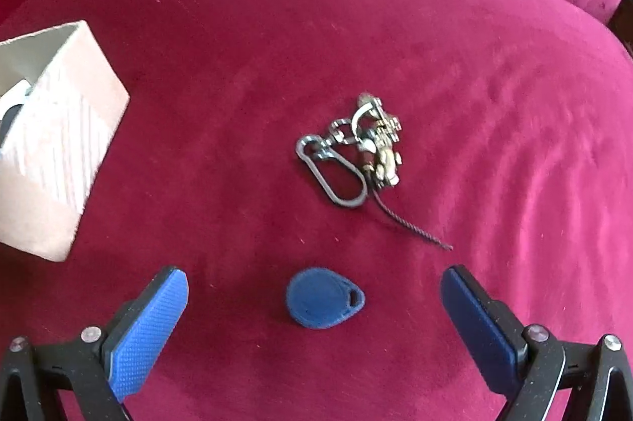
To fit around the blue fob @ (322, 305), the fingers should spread 3.4 cm.
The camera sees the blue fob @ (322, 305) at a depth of 12.2 cm.
